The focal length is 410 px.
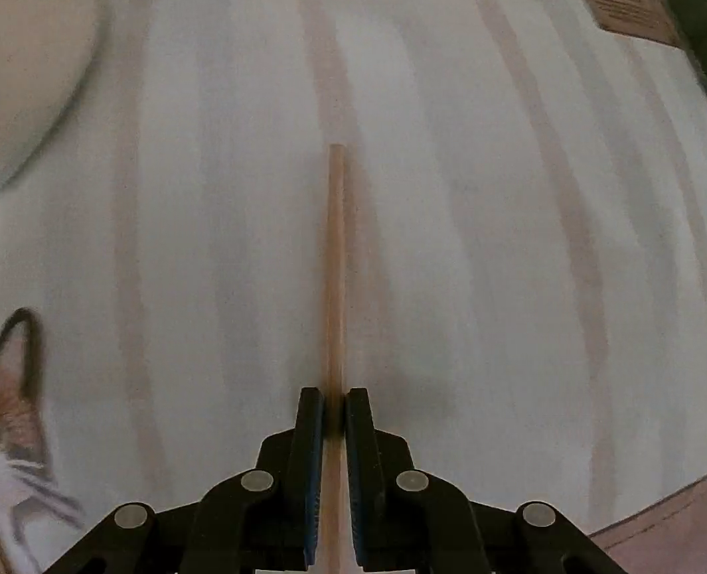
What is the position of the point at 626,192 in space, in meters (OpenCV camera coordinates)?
(0.144, -0.050, 0.175)

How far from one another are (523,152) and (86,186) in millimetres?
221

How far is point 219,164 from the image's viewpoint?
0.18 metres

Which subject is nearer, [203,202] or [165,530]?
[165,530]

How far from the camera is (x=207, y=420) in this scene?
165 mm

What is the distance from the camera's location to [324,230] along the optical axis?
0.568 ft

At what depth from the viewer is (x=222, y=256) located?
174 mm

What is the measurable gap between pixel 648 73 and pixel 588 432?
0.22m

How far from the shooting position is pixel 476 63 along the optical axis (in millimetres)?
183

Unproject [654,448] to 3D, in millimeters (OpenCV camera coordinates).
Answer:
(161, 84, 159)

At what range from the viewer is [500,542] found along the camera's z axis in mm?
62

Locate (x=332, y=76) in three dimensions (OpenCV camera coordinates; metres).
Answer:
(-0.010, -0.104, 0.182)

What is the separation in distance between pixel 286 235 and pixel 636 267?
0.570 feet

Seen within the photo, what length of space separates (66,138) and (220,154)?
0.331 feet

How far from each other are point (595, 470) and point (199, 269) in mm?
212

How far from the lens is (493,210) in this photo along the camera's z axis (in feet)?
0.57

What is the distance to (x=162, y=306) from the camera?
0.17m

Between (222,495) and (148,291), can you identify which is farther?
(148,291)

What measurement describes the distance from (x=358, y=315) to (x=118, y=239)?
122 millimetres

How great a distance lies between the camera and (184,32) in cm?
18.4

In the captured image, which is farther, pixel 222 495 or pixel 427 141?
pixel 427 141
